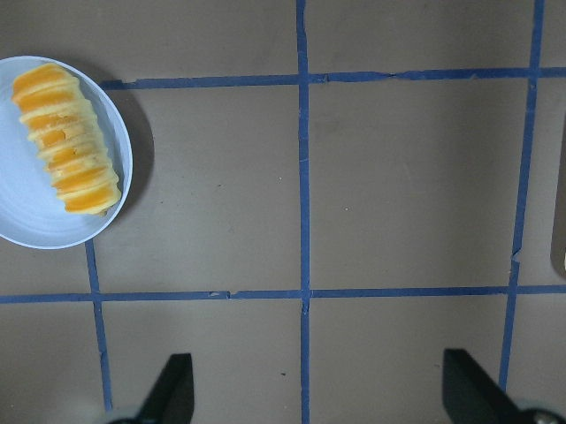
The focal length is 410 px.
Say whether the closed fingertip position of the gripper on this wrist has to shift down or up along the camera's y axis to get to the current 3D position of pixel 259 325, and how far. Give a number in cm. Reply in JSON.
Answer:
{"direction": "down", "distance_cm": 7.7}

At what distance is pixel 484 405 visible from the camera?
0.374 ft

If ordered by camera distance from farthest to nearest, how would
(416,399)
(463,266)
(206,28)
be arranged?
1. (416,399)
2. (463,266)
3. (206,28)

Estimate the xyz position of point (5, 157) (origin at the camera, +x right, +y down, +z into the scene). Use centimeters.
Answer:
(-30.6, -6.0, 44.9)

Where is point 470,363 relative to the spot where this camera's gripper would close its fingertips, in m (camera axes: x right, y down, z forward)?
(0.047, -0.009, -0.029)

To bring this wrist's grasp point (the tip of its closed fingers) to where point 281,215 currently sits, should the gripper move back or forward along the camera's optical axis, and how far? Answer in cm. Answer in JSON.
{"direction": "forward", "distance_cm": 29.7}

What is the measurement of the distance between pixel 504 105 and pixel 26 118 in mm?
481

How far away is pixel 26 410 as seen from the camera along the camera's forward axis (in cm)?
51.6

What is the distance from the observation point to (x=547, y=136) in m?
0.434

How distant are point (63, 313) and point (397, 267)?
1.299ft

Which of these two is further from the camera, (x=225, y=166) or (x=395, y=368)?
(x=395, y=368)

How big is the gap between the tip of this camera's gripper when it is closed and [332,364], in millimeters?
360

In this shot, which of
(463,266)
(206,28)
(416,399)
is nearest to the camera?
(206,28)

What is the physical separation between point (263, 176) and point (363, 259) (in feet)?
0.482

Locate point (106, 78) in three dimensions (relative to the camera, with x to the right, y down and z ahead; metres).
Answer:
(-0.188, -0.141, 0.432)

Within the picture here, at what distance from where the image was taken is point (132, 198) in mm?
459

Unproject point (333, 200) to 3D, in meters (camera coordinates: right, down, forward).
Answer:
(0.054, -0.012, 0.453)

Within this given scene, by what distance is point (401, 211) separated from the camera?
454mm

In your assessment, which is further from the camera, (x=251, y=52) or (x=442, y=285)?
(x=442, y=285)

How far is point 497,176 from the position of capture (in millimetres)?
444

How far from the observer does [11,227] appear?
0.451 metres

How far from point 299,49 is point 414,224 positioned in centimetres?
22.5

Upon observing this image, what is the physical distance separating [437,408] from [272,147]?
0.375m

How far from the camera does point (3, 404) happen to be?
51.5 centimetres

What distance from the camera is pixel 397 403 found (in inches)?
19.84

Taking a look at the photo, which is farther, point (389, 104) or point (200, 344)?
point (200, 344)

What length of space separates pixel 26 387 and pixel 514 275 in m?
0.603
